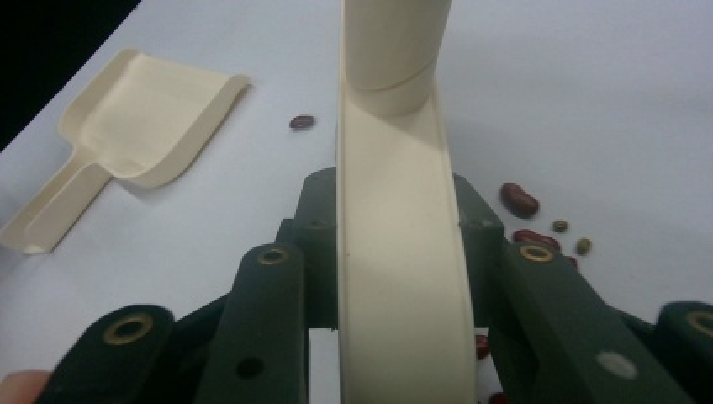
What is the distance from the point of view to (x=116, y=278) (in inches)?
8.66

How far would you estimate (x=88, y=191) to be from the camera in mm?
261

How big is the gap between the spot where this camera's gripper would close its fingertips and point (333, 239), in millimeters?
35

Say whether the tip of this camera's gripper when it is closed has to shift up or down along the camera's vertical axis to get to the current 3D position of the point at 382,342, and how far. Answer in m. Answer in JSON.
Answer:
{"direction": "down", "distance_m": 0.019}

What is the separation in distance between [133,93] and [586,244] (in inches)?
14.00

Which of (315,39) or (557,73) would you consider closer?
(557,73)

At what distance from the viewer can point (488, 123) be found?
0.170 m

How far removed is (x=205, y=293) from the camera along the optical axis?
0.188 meters

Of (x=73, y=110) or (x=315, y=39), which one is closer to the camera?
(x=315, y=39)

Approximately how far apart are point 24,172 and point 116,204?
160 mm

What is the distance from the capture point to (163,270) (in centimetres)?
20.8

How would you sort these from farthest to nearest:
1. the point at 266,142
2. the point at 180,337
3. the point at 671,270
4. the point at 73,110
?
the point at 73,110 > the point at 266,142 > the point at 671,270 > the point at 180,337

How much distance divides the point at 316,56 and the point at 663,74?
0.186 meters

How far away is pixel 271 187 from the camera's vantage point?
0.672 feet

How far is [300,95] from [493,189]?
0.452ft

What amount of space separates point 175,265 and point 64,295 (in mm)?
91

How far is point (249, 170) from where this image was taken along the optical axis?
0.717 feet

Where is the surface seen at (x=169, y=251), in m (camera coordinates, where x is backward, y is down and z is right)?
(-0.213, 0.029, -0.109)

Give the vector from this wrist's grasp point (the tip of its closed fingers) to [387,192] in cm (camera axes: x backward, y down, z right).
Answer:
(3.1, -0.9, -0.2)

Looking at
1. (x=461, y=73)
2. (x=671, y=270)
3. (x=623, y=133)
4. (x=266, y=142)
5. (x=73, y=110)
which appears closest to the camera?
(x=671, y=270)

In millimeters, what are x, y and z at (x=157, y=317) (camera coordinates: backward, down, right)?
(-61, 19, -33)

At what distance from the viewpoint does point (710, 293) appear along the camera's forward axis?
0.366ft

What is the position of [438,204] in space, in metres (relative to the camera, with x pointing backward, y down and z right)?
(-0.080, 0.001, 0.018)

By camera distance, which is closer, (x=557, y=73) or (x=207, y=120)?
(x=557, y=73)

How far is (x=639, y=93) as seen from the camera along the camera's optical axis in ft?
0.490

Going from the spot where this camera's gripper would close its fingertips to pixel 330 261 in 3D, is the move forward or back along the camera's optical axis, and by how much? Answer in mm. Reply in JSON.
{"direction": "back", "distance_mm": 32}

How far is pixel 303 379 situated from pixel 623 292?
0.120 m
